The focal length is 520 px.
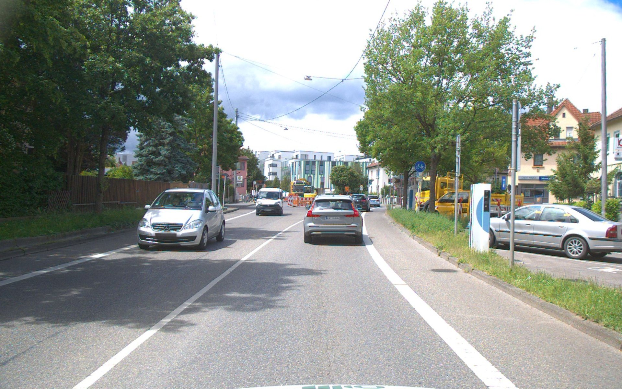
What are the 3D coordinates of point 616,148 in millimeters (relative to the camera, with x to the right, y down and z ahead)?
(20665, -2806, 35921)

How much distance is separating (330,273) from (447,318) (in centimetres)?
374

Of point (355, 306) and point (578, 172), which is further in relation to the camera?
point (578, 172)

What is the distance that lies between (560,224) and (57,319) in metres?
13.2

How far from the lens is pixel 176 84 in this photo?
1925 centimetres

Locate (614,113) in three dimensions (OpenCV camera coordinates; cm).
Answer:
(2299, -571, 4029)

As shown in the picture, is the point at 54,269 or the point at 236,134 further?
the point at 236,134

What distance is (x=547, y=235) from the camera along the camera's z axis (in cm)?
1516

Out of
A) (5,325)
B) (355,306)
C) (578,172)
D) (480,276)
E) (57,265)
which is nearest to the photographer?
(5,325)

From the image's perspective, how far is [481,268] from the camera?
34.0 feet

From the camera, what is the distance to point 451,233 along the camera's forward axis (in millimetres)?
15956

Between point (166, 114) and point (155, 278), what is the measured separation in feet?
39.2

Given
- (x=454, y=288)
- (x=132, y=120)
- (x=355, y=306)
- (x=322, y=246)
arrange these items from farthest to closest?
(x=132, y=120) > (x=322, y=246) > (x=454, y=288) > (x=355, y=306)

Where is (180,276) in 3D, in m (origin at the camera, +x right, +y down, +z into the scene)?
(-2.53, 1.51, 9.78)

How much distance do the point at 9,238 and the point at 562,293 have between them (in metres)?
11.9

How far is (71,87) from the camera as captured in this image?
2127cm

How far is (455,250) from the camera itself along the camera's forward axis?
42.5 feet

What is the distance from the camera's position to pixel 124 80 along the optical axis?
16.7 m

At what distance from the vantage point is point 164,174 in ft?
139

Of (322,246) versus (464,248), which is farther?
(322,246)

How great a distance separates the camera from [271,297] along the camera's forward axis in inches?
308

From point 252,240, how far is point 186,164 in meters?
28.9

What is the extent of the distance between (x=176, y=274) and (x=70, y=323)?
147 inches
